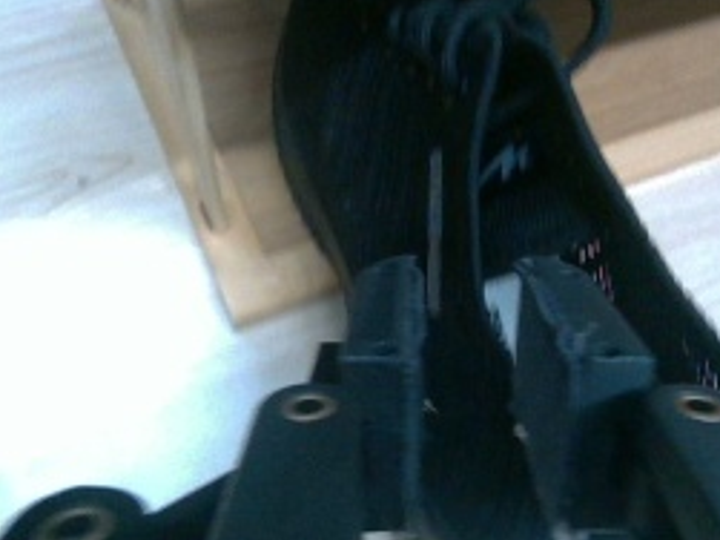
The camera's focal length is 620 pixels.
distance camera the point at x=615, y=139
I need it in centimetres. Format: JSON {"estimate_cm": 29.2}
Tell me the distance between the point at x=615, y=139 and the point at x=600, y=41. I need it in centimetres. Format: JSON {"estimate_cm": 5.8}
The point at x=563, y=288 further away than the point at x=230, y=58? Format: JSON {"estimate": false}
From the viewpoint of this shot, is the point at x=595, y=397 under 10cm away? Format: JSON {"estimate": true}
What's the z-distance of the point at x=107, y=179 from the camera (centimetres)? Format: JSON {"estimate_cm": 26.4}
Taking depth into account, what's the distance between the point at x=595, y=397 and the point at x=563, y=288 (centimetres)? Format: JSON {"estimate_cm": 2.4}
